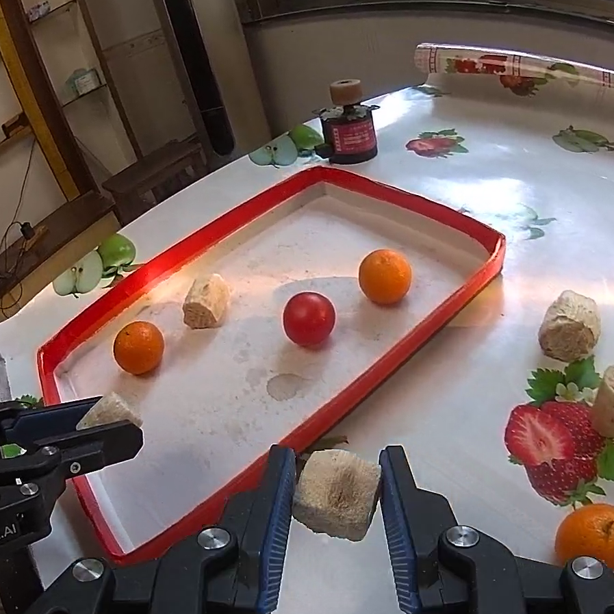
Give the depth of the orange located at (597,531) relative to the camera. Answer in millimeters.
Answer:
Around 134 mm.
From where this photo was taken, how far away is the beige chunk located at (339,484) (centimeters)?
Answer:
Estimated at 10.9 cm.
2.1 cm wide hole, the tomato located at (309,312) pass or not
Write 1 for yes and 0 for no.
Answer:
0
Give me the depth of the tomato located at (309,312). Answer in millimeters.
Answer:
Approximately 245 mm.
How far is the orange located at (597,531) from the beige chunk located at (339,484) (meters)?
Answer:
Approximately 0.114 m.
